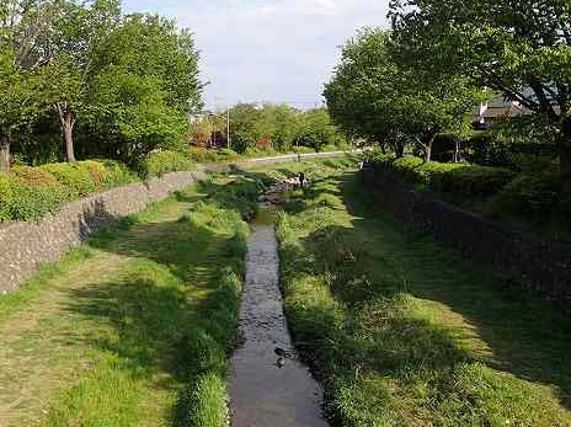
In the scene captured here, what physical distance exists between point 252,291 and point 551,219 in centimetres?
1054

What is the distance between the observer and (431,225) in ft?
80.9

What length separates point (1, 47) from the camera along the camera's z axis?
19.2 metres

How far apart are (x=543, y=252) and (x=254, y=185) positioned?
35.8 meters

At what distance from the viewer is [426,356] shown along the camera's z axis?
39.1 ft

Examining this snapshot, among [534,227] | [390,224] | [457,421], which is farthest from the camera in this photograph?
[390,224]

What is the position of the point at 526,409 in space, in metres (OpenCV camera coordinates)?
(4.38, 3.58, 9.61)

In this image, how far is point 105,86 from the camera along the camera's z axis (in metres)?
29.1

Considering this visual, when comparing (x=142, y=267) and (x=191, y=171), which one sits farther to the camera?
(x=191, y=171)

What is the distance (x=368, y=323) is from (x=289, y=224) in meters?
16.0

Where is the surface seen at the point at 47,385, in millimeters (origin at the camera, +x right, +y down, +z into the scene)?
(-5122, 3704, 10688)

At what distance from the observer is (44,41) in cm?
2693

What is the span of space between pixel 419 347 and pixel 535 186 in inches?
316

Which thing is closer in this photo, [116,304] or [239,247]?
[116,304]

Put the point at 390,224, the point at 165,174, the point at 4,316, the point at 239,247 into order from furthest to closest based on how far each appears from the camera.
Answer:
the point at 165,174, the point at 390,224, the point at 239,247, the point at 4,316

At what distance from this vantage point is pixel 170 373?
477 inches

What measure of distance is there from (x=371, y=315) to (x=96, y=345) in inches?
299

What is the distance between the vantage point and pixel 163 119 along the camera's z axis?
112 feet

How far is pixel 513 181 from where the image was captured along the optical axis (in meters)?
18.7

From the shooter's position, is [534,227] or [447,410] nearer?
[447,410]

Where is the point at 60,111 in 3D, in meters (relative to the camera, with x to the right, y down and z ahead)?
(-12.83, -5.83, 28.36)

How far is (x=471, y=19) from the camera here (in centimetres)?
1633

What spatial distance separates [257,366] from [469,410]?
18.7 feet
